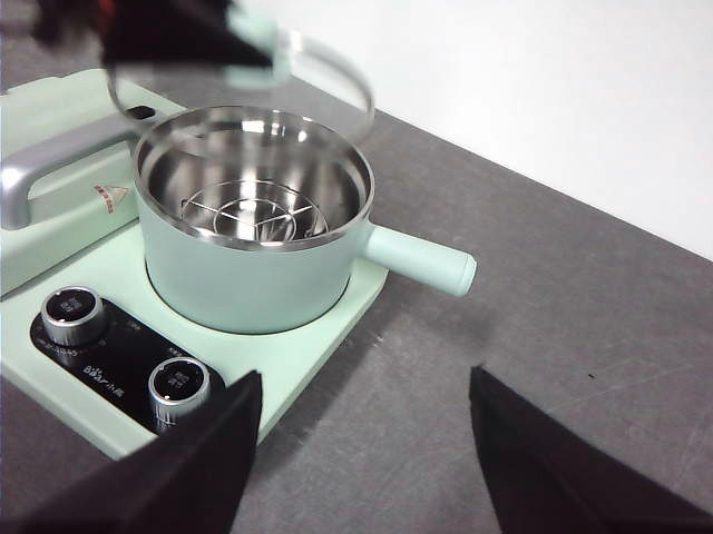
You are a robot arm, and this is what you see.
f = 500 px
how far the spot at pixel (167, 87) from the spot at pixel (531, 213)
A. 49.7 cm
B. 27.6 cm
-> A.
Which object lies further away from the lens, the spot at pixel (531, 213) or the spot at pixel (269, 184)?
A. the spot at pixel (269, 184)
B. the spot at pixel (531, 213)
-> B.
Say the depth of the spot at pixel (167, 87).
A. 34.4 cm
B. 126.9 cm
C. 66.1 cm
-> C.
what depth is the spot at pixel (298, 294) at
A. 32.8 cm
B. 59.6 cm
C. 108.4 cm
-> A.
